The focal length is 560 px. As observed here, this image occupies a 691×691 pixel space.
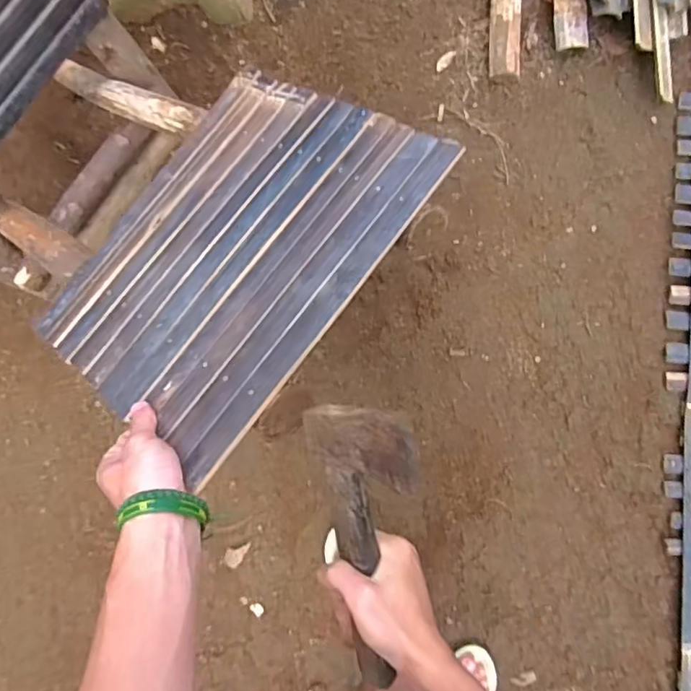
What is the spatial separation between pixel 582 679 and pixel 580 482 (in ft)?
1.166

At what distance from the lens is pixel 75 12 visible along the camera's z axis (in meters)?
0.752

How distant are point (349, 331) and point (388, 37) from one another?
2.069ft

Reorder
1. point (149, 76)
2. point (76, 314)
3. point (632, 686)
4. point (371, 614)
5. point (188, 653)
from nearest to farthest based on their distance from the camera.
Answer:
1. point (188, 653)
2. point (371, 614)
3. point (76, 314)
4. point (149, 76)
5. point (632, 686)

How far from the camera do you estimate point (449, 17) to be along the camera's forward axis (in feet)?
3.703

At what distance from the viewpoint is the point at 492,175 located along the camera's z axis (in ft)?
3.610

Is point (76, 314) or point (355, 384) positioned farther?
point (355, 384)

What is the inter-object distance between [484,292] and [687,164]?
0.476m

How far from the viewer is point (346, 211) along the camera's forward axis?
1.819 feet

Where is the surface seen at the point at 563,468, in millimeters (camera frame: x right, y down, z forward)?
(423, 235, 1069)

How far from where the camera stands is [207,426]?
0.500 meters

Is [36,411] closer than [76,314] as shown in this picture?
No

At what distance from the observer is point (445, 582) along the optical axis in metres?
1.092

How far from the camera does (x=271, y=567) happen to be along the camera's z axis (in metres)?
1.130

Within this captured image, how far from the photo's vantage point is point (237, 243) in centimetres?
59.4

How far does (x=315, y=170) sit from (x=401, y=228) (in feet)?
0.442

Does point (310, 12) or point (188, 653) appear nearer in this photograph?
point (188, 653)

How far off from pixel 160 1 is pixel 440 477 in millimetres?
1129

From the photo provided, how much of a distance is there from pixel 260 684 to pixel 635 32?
4.719 feet

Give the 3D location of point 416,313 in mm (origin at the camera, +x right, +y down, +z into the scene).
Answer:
(145, -67, 1113)

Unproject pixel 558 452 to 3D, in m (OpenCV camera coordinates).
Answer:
(0.414, 0.204, 1.072)

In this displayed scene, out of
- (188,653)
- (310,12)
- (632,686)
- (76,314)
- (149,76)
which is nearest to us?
(188,653)

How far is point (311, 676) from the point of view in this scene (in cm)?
111.5
